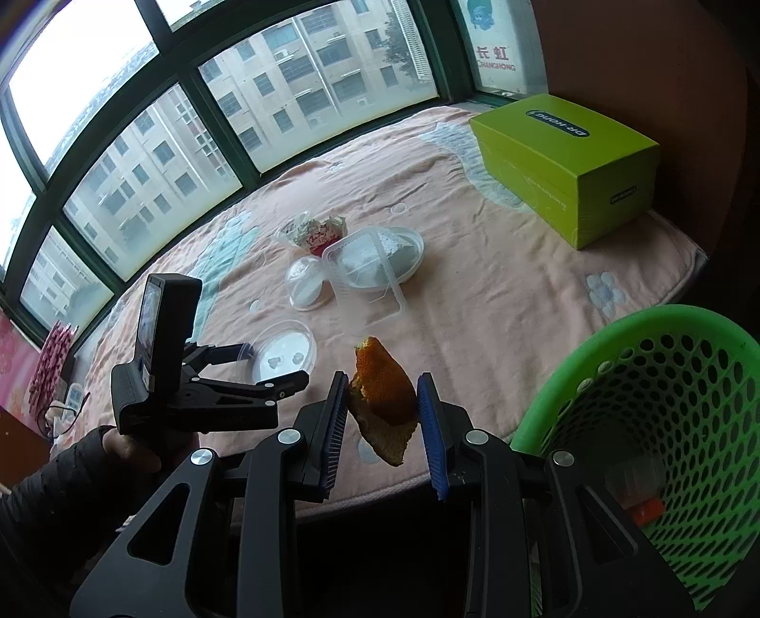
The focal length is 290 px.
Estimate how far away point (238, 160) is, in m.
0.623
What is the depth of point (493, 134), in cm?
28.3
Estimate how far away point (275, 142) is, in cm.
65.3
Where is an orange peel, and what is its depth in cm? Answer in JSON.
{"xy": [382, 399], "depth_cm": 11.1}
